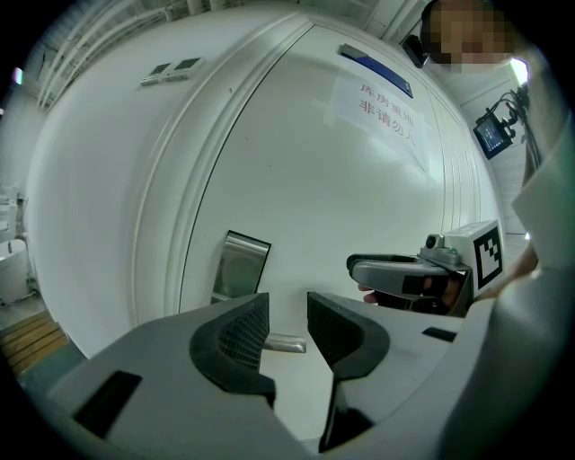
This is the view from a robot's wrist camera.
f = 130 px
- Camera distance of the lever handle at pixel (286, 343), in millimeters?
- 159mm.
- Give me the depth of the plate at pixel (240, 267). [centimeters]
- 20.1cm.
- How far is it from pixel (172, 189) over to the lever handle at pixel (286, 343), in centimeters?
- 29.3cm.
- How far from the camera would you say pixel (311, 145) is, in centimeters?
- 21.2cm.
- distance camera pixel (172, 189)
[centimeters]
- 17.6cm.
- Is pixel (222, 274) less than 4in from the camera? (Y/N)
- N.
